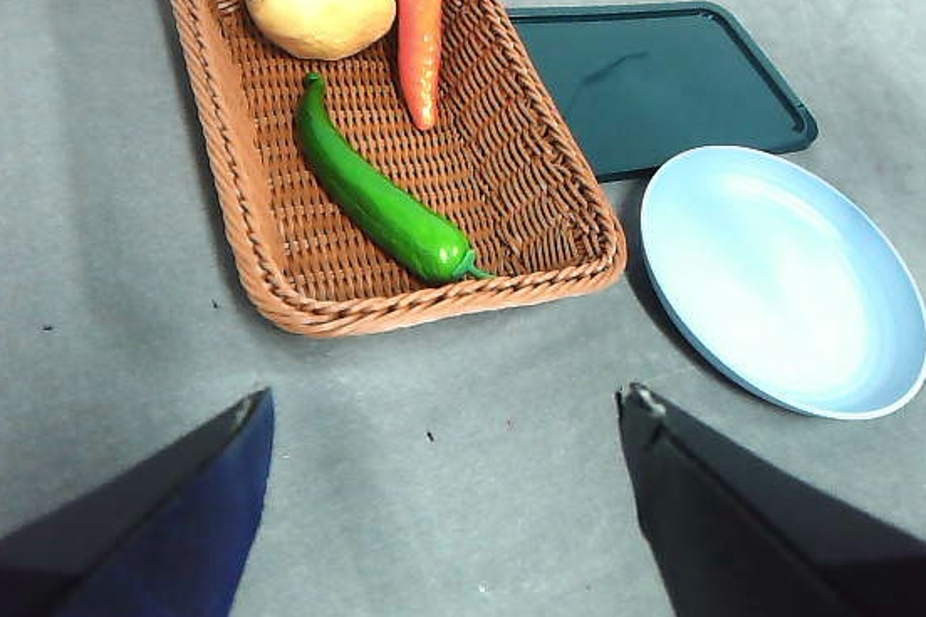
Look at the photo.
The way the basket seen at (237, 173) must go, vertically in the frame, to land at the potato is up.
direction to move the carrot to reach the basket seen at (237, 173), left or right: left
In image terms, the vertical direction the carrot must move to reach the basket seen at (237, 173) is down.
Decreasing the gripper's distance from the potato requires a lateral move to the left.
